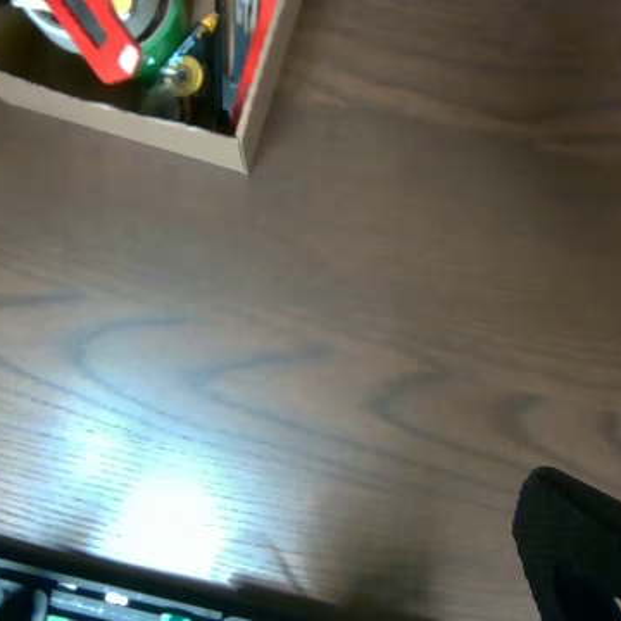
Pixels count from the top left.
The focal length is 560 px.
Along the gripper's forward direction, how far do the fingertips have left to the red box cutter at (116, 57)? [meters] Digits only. 0.204
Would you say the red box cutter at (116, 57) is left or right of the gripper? left
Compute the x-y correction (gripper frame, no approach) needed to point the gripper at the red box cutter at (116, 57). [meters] left 0.060 / up 0.069
